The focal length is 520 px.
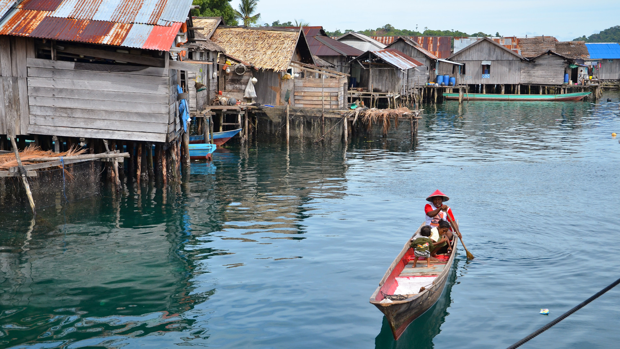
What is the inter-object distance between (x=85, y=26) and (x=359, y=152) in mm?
14649

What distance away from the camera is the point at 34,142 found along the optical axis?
625 inches

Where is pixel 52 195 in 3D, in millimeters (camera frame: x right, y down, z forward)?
(-7052, 589, 14352)

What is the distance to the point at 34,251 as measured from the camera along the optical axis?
37.4ft

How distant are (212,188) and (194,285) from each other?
330 inches

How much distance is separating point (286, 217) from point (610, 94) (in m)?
64.2

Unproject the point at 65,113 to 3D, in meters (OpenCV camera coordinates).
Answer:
(-7.19, -1.80, 15.38)

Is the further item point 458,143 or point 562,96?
point 562,96

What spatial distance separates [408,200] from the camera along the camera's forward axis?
16.4 metres

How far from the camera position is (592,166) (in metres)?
21.9

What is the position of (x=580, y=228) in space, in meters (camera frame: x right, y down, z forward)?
(6.93, 1.39, 13.43)

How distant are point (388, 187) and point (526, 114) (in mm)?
29698

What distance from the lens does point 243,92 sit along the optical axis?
90.9 ft

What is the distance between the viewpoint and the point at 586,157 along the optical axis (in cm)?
2392

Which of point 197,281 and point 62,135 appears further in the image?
point 62,135

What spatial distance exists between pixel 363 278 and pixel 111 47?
998 centimetres

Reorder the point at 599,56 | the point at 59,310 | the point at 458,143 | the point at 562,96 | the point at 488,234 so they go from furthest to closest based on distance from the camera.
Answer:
the point at 599,56, the point at 562,96, the point at 458,143, the point at 488,234, the point at 59,310

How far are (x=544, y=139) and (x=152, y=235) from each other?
24.2 meters

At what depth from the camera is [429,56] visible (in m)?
54.2

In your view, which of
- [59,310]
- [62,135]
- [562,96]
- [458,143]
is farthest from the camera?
[562,96]

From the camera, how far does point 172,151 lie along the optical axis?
1798cm

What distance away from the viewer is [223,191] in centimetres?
1753

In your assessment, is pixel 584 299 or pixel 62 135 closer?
pixel 584 299
